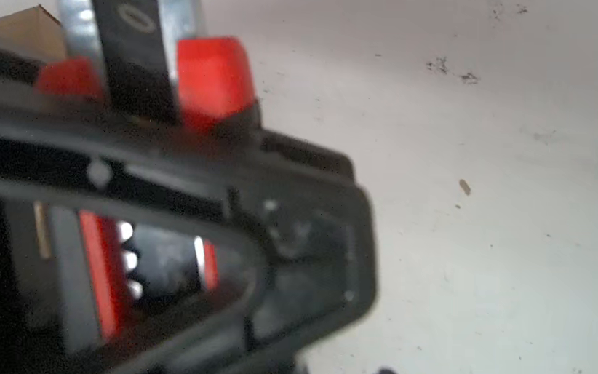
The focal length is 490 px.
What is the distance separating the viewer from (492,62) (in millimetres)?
319

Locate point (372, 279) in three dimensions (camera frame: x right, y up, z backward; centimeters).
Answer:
(0.9, -1.0, -6.6)

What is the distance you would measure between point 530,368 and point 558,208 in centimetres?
8.1

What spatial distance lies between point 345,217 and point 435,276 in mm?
252

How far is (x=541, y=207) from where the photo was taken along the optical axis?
0.982ft

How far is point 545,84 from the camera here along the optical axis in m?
0.311

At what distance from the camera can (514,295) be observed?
29.4cm

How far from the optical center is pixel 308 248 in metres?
0.065

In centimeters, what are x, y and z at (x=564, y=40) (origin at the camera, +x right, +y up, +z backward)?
(16.0, 8.6, -31.4)

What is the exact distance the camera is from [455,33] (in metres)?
0.327

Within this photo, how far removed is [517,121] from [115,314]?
0.288m

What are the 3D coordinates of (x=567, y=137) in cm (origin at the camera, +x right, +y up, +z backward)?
(15.2, 2.9, -30.4)

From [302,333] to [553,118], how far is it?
0.946ft

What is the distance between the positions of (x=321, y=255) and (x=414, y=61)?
0.286 m

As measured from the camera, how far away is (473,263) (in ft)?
0.985

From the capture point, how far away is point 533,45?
316 mm

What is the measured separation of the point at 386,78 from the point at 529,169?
97mm

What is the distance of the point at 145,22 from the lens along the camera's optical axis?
70 millimetres
